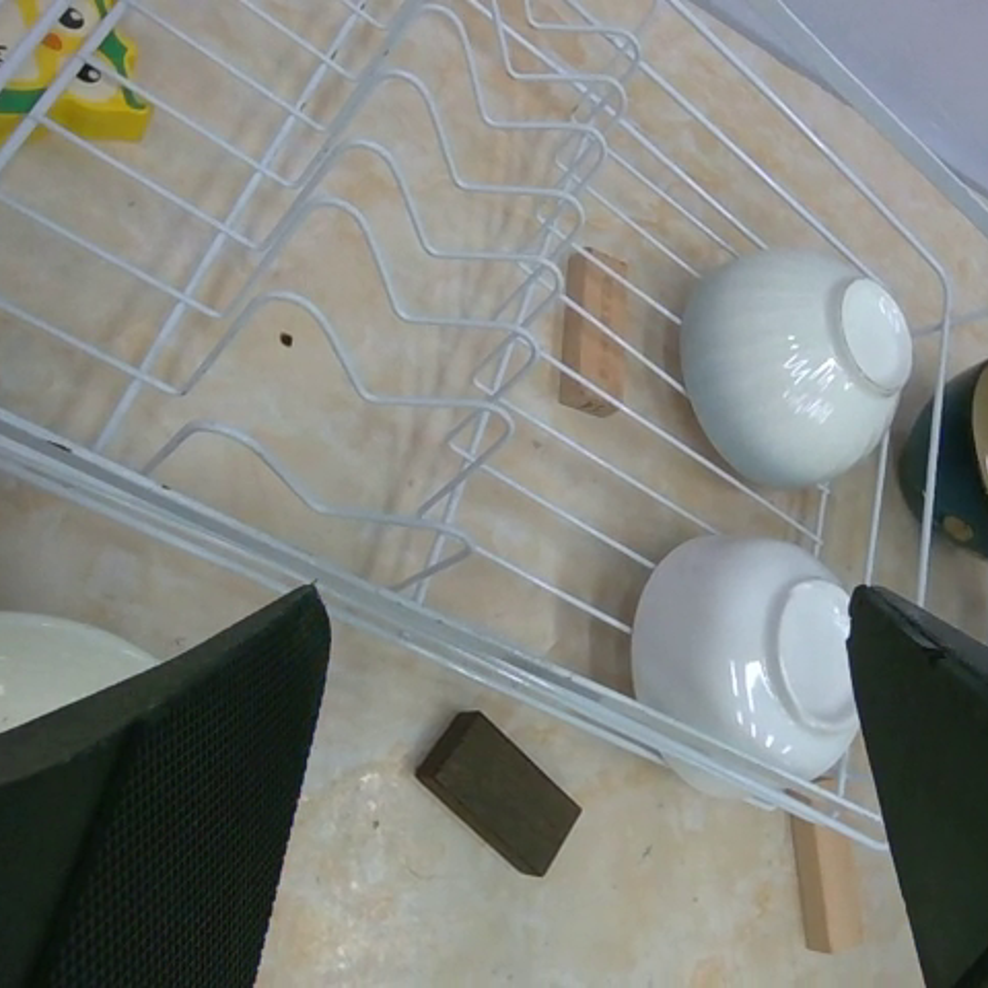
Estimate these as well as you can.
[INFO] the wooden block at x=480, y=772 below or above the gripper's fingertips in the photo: below
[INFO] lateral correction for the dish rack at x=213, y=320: left
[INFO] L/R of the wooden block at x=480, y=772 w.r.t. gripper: left
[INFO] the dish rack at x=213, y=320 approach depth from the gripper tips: 0.167 metres
